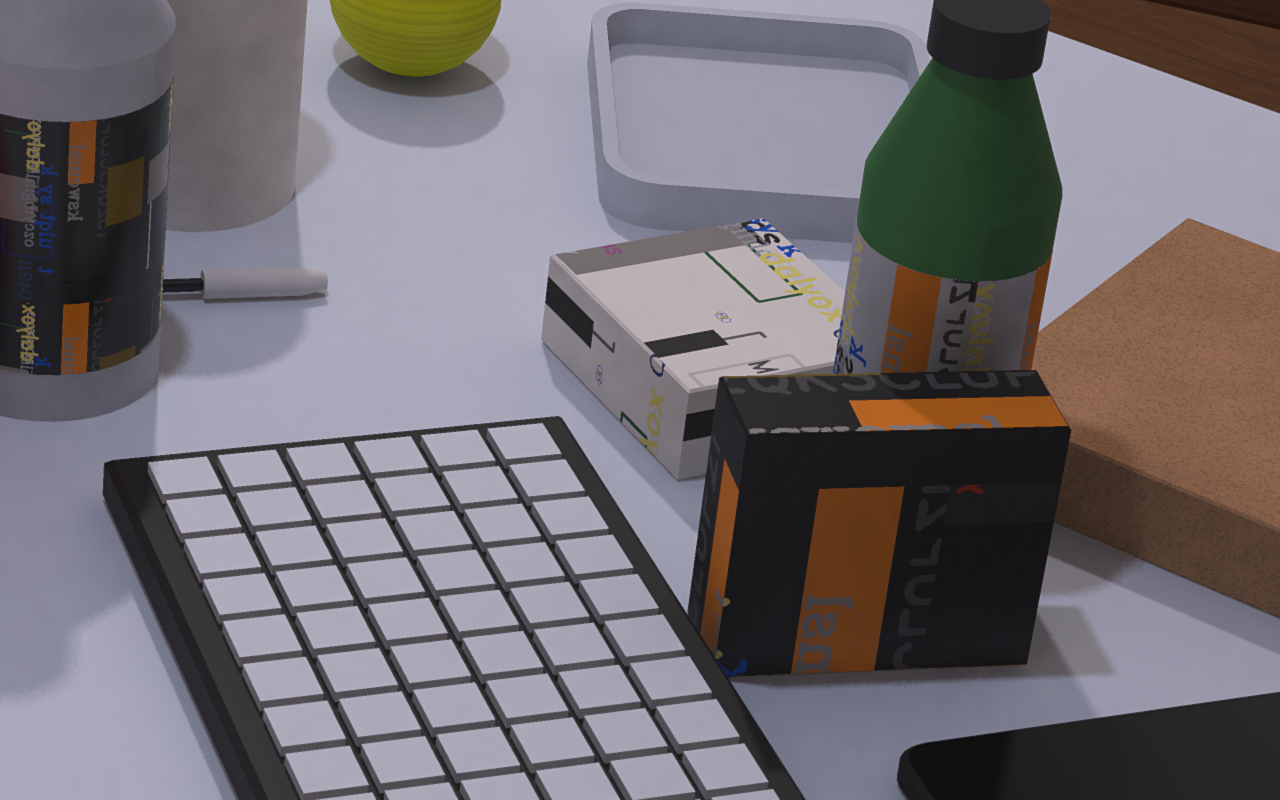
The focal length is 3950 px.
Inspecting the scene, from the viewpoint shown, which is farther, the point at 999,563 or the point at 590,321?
the point at 590,321

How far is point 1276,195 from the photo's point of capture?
1290mm

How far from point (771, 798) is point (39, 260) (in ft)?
0.86

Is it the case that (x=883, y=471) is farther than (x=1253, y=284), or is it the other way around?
(x=1253, y=284)

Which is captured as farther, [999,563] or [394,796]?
[999,563]

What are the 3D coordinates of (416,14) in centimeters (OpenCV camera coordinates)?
(-7.2, -12.3, 126.3)

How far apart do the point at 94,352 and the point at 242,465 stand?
0.208 ft

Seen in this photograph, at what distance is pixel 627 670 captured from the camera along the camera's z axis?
992mm

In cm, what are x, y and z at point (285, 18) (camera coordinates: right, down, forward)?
(-10.5, -11.3, 117.2)

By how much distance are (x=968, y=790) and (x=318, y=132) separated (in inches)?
15.10

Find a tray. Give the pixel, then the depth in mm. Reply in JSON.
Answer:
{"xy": [741, 114], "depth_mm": 1293}

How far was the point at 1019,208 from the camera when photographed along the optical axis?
100.8 cm

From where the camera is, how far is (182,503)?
103.1cm

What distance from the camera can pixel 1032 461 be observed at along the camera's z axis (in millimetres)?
1003

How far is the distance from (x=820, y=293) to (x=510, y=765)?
240mm

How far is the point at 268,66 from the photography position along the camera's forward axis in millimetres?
1175

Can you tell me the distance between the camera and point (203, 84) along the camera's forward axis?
1.17m

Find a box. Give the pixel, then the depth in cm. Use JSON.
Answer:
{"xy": [876, 520], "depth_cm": 100.2}

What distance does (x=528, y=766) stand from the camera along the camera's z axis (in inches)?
37.45
